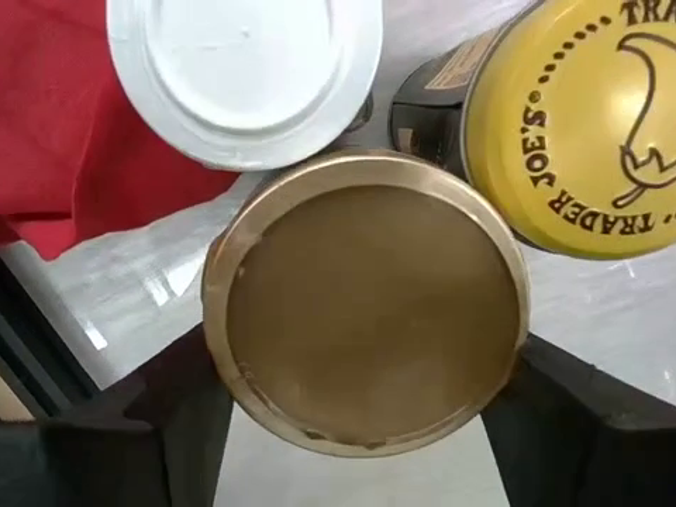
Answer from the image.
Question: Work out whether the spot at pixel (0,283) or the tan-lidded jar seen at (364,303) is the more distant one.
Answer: the spot at pixel (0,283)

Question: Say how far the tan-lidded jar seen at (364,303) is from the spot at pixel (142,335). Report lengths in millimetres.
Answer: 155 millimetres

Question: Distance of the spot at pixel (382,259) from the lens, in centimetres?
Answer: 8.1 centimetres

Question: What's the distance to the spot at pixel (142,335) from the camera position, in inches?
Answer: 8.0 inches

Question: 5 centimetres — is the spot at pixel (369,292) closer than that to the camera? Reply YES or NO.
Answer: NO

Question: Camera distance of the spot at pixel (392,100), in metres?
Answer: 0.173 metres

